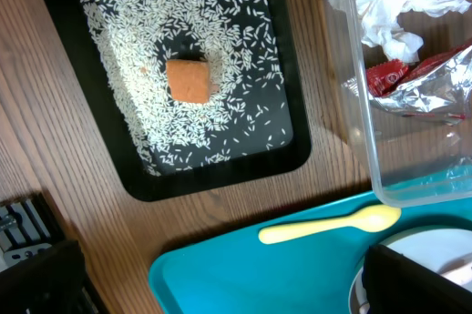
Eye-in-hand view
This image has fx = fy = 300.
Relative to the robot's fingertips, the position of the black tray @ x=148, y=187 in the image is higher.
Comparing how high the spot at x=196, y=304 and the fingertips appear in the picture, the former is lower.
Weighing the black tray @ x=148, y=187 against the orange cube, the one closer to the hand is the orange cube.
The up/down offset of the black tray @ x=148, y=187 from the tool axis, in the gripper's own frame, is 4.0 inches down.
